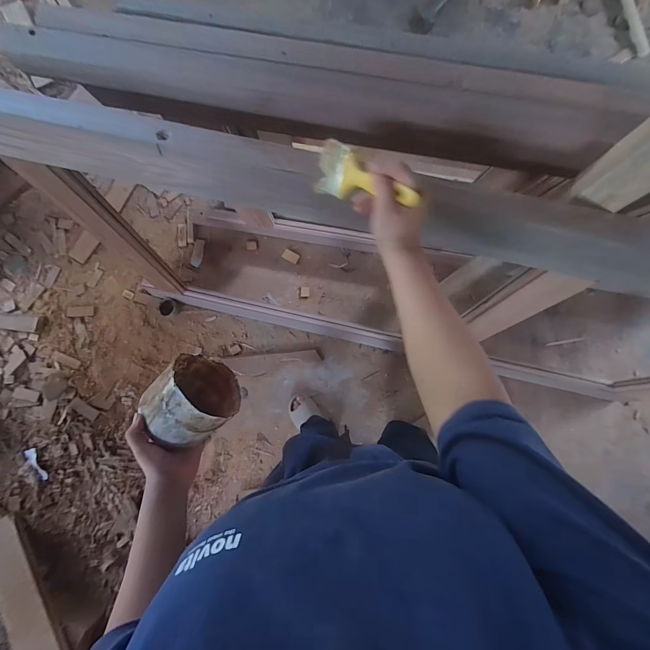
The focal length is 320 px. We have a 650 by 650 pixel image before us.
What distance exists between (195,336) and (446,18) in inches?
82.31

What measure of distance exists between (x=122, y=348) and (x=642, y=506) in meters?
2.32

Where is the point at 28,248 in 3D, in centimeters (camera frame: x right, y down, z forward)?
(-140.2, -36.0, 151.3)

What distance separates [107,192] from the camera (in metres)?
1.55

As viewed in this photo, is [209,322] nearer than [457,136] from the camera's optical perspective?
No

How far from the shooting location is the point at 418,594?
0.17 meters

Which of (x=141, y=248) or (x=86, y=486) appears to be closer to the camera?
(x=141, y=248)

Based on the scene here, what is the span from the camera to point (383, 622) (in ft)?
0.53

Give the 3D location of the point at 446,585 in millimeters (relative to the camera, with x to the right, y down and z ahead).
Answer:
(64, 138, 171)

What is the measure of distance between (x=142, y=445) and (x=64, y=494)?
4.467ft

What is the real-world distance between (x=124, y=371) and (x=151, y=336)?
0.20 metres

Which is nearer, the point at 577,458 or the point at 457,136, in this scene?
the point at 457,136

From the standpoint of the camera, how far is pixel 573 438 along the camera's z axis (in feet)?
4.57

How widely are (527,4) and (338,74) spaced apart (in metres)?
2.02

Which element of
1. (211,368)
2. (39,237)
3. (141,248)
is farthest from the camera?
(39,237)

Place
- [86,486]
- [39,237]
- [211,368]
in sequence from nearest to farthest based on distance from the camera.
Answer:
[211,368] → [86,486] → [39,237]

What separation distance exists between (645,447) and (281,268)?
5.789ft

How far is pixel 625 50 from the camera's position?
1.67m

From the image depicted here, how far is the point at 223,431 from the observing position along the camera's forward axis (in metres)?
1.37

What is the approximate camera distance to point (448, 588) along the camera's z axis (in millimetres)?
169

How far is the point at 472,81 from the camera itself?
51.7 centimetres

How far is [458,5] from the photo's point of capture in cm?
172.6

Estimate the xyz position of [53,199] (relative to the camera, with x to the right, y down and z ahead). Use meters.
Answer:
(-0.696, -0.319, 0.821)
